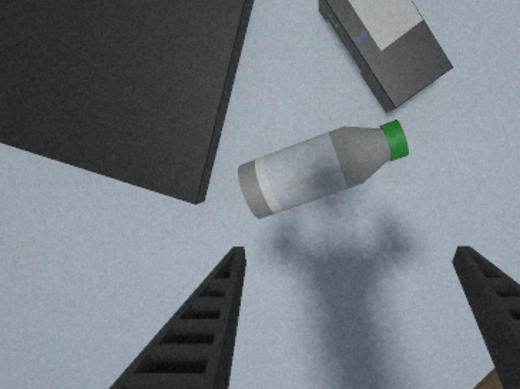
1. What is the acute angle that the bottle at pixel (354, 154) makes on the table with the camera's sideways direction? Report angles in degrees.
Approximately 21 deg
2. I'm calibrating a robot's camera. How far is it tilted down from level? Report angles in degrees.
Approximately 76 deg
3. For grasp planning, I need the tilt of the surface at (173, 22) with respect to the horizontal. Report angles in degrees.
Approximately 0 deg
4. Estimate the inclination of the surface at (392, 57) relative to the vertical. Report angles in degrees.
Approximately 90 deg
